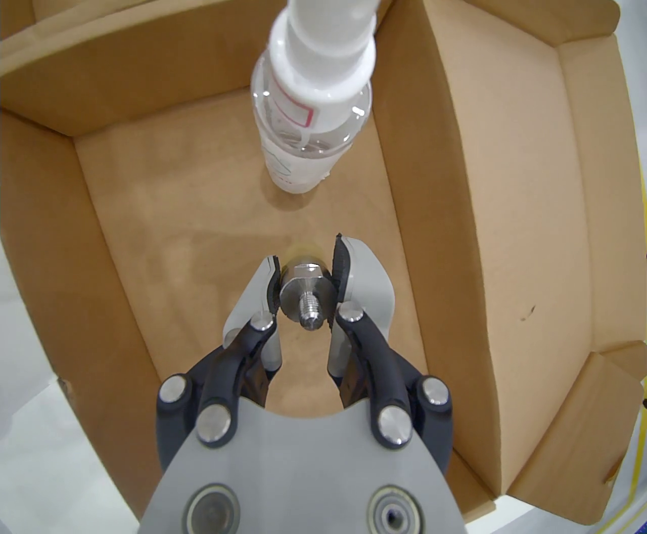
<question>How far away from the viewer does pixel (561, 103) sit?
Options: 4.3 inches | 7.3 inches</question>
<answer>7.3 inches</answer>
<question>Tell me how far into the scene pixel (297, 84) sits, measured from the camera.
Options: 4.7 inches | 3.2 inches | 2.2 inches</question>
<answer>2.2 inches</answer>
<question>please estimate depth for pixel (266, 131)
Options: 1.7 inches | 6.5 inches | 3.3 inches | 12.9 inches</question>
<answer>3.3 inches</answer>
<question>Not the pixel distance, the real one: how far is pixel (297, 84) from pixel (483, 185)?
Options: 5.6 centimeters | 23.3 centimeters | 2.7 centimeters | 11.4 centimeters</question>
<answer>11.4 centimeters</answer>
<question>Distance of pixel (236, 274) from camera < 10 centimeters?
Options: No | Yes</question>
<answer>No</answer>
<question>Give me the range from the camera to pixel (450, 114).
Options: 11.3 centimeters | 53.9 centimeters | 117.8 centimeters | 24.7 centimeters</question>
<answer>11.3 centimeters</answer>
